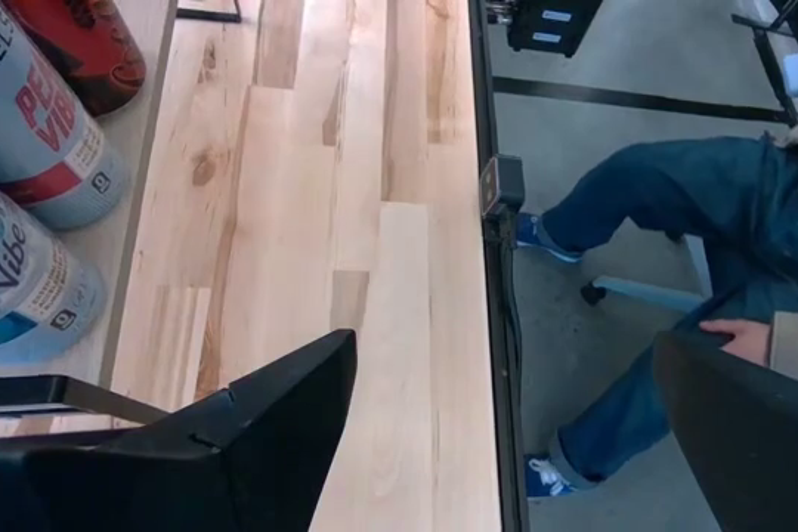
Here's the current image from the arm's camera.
Aligning with the silver canned beverage located at (58, 167). Lateral correction? Vertical correction? (Unit: cm) -> Left: 19cm; up: 3cm.
How far must the end effector move forward until its tips are level with the silver canned beverage located at (58, 167)? (Unit: cm) -> About 11cm.
Please estimate the fingertips' distance from the red can located at (77, 30). (Unit: cm) -> About 26cm.
